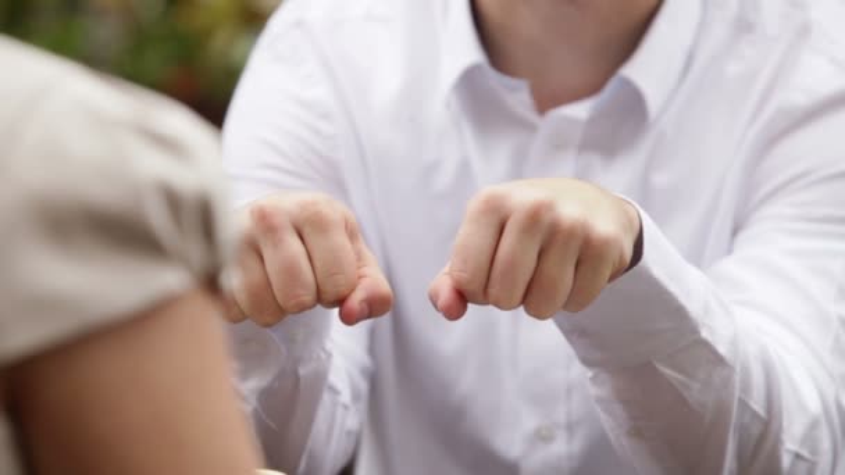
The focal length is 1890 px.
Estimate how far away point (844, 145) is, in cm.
118.8
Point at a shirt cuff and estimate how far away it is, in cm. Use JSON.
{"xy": [640, 309], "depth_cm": 103.8}
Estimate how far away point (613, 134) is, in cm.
124.4
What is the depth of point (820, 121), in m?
1.203
